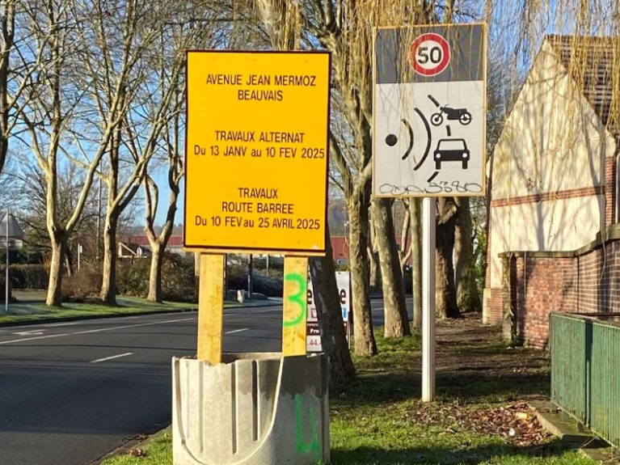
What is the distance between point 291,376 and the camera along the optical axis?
238 inches

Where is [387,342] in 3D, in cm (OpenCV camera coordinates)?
(153, 217, 1726)

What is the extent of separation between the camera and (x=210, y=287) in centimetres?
626

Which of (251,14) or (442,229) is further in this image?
(442,229)

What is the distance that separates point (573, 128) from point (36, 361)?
37.5 feet

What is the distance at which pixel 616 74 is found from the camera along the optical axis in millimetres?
5249

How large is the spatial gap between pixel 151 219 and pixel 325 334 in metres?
31.4

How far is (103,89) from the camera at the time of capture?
3140cm

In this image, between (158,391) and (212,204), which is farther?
(158,391)

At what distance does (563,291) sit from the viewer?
1428 cm

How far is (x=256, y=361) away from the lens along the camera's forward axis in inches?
234

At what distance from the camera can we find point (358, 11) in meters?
7.22

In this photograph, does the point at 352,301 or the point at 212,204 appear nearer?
the point at 212,204

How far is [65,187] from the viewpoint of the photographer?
200ft

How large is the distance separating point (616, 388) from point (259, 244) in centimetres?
267

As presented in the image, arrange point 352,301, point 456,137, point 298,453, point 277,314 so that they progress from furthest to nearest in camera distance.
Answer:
point 277,314
point 352,301
point 456,137
point 298,453

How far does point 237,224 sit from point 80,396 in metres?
6.03

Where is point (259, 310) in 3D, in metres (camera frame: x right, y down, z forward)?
(-2.34, 3.63, 40.67)

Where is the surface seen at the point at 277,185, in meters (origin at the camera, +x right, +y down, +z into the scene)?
(-0.23, -0.34, 6.27)

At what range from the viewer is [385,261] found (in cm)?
1724

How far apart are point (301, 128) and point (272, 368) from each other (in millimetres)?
1715

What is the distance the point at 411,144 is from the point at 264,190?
8.81 ft

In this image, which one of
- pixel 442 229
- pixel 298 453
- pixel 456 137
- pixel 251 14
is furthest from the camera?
pixel 442 229
